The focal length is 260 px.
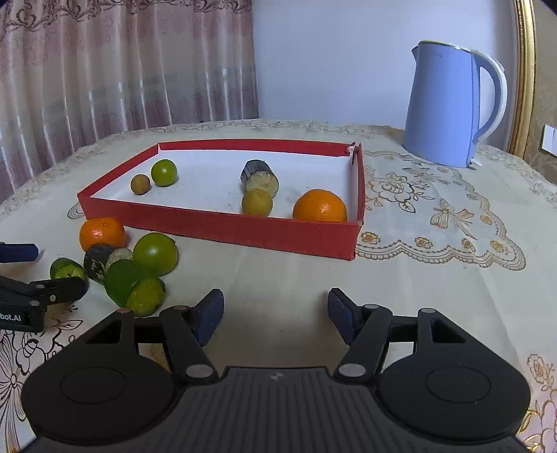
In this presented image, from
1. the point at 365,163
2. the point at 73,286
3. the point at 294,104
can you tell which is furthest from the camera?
the point at 294,104

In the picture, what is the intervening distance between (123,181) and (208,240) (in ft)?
0.676

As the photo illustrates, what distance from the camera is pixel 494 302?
149mm

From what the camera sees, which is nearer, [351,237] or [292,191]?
[351,237]

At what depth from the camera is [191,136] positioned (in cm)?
54.5

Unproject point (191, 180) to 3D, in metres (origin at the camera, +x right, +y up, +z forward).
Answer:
(-0.114, 0.070, 0.328)

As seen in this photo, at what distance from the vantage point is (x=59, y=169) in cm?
47.7

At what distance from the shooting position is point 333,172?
0.331 metres

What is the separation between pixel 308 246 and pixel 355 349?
137 mm

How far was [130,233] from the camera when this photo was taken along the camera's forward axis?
0.238 metres

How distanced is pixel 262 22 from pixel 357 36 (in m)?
0.511

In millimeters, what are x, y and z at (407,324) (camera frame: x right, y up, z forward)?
(46, -32, 81)

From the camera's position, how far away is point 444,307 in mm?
154

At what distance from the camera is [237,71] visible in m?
1.175

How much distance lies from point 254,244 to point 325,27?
3.789ft

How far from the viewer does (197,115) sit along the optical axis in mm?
1104

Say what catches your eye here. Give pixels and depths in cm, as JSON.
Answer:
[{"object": "cream tablecloth", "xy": [435, 223], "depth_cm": 23.9}, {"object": "lavender electric kettle", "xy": [449, 105], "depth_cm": 34.2}, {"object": "red tray", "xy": [223, 228], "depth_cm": 21.0}]

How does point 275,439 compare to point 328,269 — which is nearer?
point 275,439
